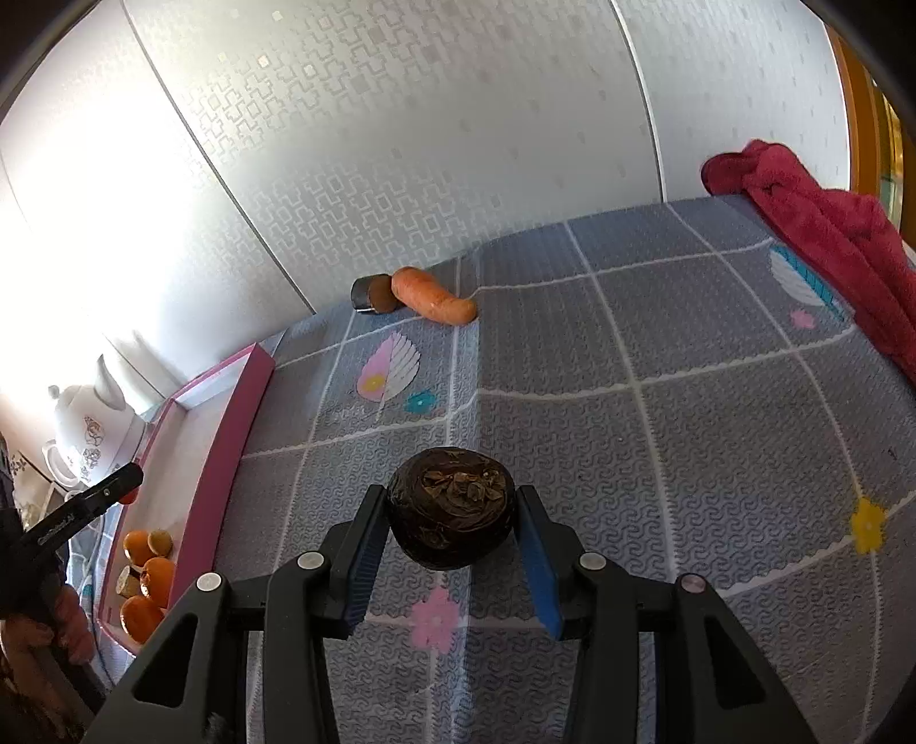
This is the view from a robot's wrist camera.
the dark brown round fruit at pixel (450, 497) width, estimated (millimeters): 40
distance from camera to the dark brown round fruit at pixel (450, 497) (millimeters): 103
width (the carrot at pixel (415, 288)) (millimeters): 25
the carrot at pixel (415, 288) camera depth (millimeters): 249
